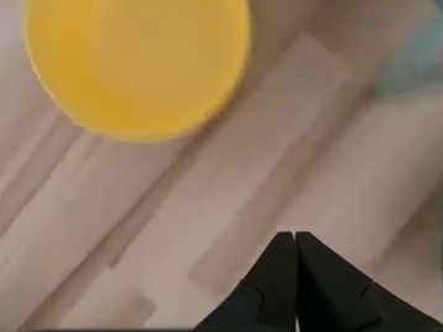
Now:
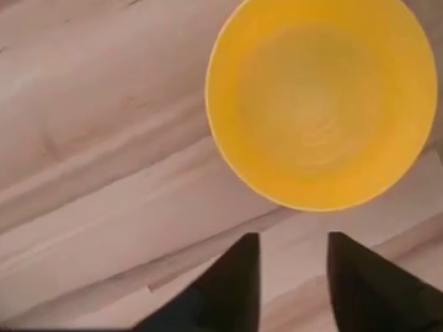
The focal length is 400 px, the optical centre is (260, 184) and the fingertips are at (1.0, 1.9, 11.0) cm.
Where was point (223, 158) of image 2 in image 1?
[109, 137]
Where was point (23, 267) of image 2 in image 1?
[7, 284]
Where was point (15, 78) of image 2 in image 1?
out of view
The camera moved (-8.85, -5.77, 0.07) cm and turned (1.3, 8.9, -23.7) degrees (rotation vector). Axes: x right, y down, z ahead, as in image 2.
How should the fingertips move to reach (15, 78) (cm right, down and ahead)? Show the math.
Match in image 1: out of view, so can't triangulate
Estimated depth ~ 22.4 cm
Right of the camera ~ -13.9 cm
Down from the camera ~ -6.1 cm
Offset = (right, down, depth) - fingertips = (-13.9, -6.1, 22.4) - (1.0, 1.9, 11.0) = (-14.9, -8.0, 11.4) cm
Between the fingers? no
